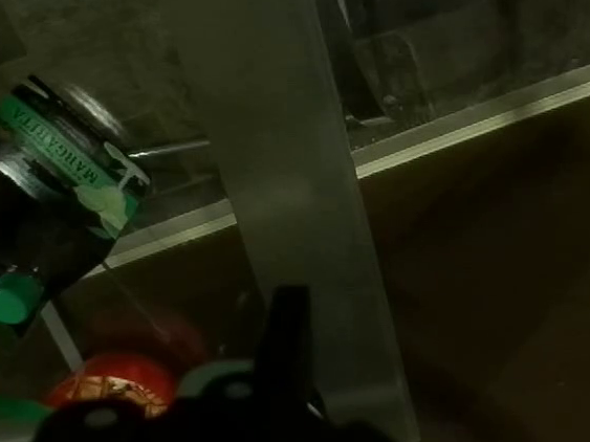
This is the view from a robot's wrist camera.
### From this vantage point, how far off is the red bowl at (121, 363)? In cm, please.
~67 cm

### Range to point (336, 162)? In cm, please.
~57 cm

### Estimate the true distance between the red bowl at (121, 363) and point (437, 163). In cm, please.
~74 cm

